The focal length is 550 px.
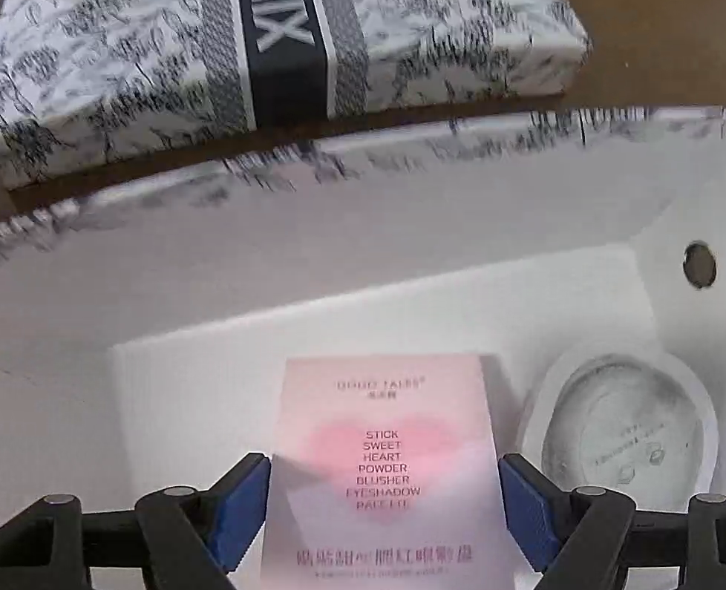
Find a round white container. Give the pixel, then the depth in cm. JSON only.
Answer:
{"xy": [623, 429], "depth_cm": 17.2}

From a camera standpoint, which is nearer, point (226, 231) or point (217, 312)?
point (226, 231)

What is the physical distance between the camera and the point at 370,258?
0.175 metres

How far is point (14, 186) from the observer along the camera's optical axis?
215 millimetres

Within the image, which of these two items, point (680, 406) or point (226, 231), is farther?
point (680, 406)

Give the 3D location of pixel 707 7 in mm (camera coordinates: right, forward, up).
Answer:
(245, 304, 214)

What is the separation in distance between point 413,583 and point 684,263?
156 mm

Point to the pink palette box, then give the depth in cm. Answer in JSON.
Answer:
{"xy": [385, 481], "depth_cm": 12.6}

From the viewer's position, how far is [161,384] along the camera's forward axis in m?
0.184

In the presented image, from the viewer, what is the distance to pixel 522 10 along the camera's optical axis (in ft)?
0.727

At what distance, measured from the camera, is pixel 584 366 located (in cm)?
18.0

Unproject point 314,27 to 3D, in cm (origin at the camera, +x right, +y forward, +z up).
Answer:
(-2.1, 20.8, 11.0)

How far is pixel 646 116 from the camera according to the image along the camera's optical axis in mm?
128

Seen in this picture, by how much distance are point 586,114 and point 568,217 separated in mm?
61

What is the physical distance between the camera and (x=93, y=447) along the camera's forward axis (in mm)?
173

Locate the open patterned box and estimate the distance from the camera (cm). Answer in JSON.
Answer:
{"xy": [318, 169], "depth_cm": 12.0}

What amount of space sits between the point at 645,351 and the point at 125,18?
25.1 cm

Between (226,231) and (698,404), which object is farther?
(698,404)

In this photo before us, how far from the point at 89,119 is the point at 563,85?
215 mm

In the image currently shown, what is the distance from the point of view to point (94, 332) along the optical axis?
169 millimetres
